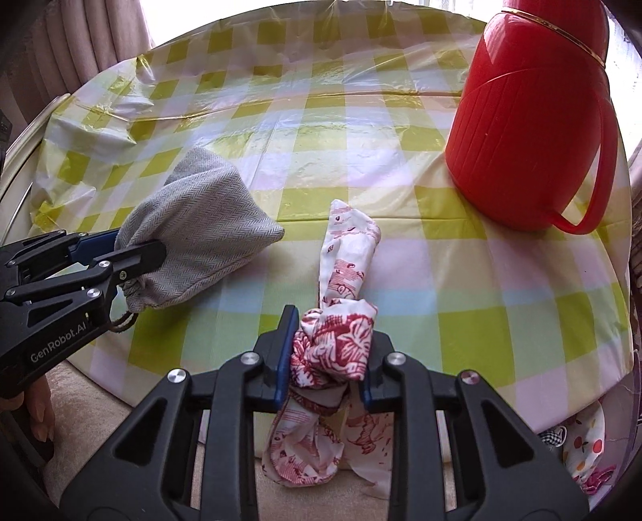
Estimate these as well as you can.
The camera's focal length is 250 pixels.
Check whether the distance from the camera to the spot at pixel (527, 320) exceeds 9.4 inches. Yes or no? no
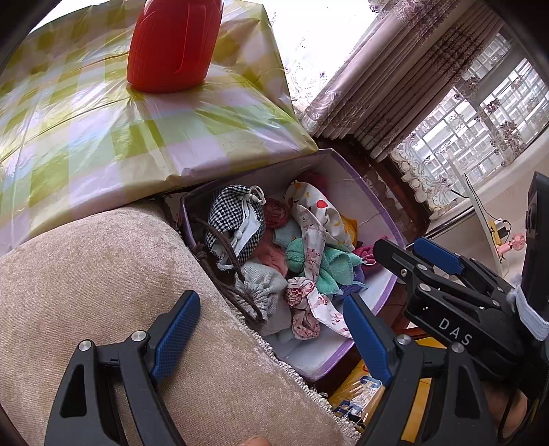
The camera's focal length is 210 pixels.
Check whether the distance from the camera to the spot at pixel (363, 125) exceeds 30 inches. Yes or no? yes
